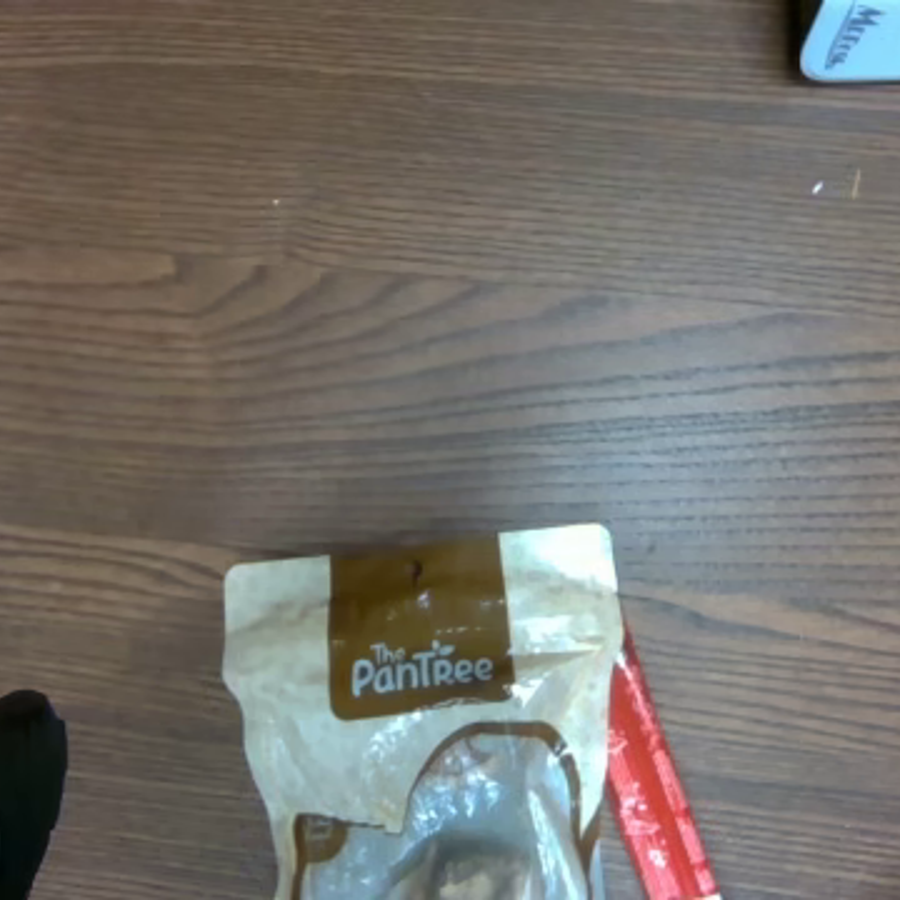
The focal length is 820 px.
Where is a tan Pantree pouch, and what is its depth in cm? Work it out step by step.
Pixel: (421, 653)
Opposite edges: (243, 712), (606, 712)
Apparent span = 606 − 243 = 363 px
Real span ≈ 14.2 cm
Distance from the camera = focal length × real span / apparent span = 820 × 14.2 / 363 = 32.1 cm
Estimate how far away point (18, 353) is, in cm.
34.9
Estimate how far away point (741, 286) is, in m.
0.344
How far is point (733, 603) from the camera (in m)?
0.331
